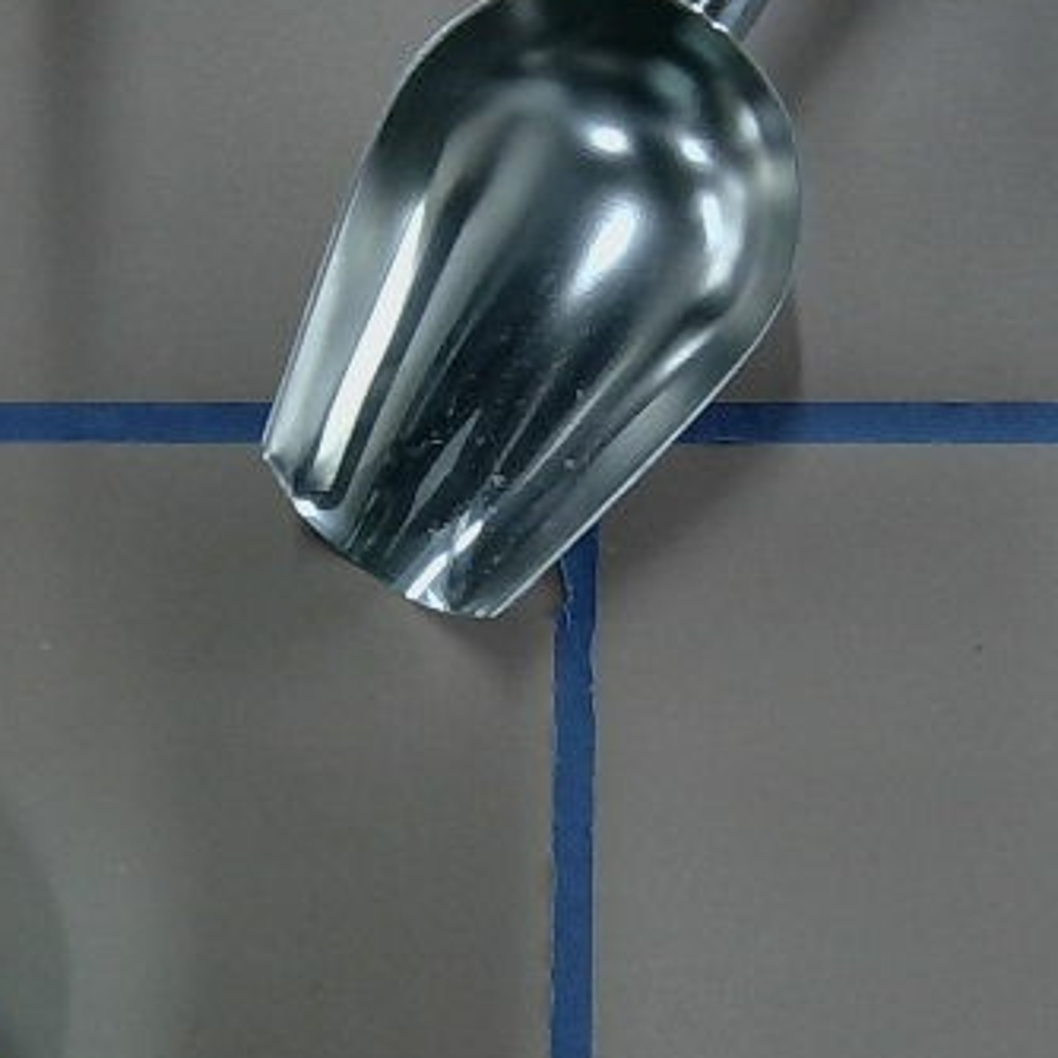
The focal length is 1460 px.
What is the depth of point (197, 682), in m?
0.366
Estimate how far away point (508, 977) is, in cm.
35.7
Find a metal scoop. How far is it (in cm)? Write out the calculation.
Pixel: (530, 289)
Opposite edges: (402, 82), (798, 236)
Size in the image = √((798 − 402)² + (236 − 82)²) = 425 px
Physical size ≈ 9.5 cm
Distance = focal length × physical size ÷ size in the image = 1460 × 9.5 ÷ 425 = 32.6 cm
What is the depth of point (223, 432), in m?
0.367
